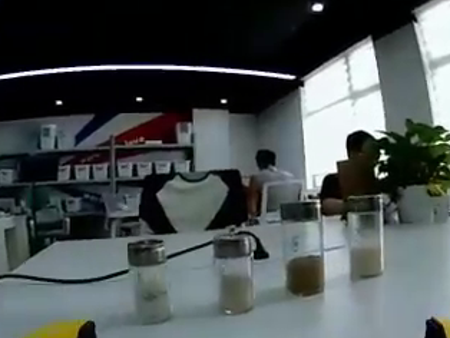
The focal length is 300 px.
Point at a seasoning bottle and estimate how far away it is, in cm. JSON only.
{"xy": [303, 228], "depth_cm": 37.0}
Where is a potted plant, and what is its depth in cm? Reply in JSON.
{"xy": [417, 158], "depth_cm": 92.1}
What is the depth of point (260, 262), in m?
0.57
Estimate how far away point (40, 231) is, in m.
3.05
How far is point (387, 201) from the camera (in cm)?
101.1
